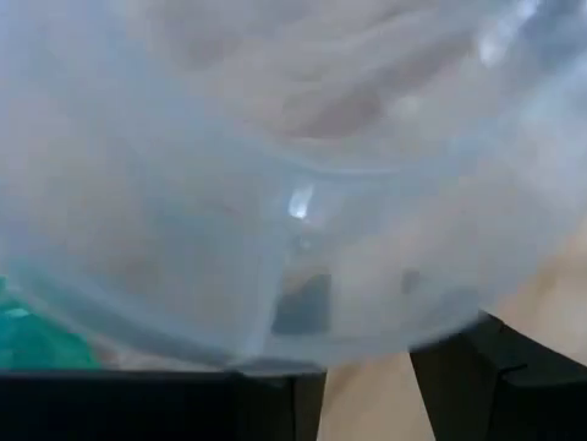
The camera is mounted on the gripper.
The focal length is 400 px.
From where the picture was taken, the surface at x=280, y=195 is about 23.9 cm away.
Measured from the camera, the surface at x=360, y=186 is 26.0 cm away.
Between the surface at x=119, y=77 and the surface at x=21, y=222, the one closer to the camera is the surface at x=21, y=222.
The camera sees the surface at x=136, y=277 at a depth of 20.1 cm.
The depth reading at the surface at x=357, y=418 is 20.6 cm.
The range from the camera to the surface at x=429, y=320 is 8.0 cm.
